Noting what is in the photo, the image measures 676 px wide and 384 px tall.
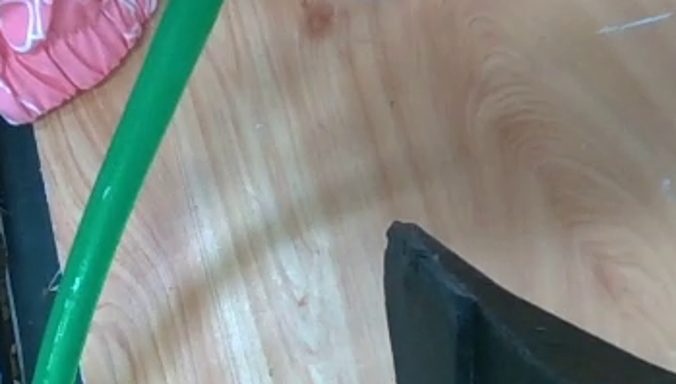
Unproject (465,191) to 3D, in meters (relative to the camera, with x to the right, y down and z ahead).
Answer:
(0.040, -0.001, 0.277)

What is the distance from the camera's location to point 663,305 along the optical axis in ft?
0.858

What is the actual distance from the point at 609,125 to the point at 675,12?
0.044m

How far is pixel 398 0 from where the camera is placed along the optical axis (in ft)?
0.971

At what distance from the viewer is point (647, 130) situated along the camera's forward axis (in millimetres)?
274

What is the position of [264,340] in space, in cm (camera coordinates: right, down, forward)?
(-2.5, 4.8, 27.6)

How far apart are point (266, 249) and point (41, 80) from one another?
0.102 m

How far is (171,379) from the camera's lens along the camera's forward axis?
0.277 meters

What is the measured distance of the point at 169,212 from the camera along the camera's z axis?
29.0 centimetres

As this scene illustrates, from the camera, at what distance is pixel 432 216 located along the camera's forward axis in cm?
27.7

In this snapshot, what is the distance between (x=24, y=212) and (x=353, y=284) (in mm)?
128

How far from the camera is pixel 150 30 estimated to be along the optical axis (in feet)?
1.011

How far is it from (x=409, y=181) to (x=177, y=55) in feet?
0.372

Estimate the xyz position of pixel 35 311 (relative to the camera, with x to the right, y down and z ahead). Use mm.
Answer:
(-110, 43, 294)

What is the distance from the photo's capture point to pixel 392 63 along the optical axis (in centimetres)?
29.1

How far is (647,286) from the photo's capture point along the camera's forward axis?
0.263 m

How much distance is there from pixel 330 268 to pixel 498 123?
73 mm

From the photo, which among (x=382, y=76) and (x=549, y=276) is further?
(x=382, y=76)

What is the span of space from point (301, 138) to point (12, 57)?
10.6 cm
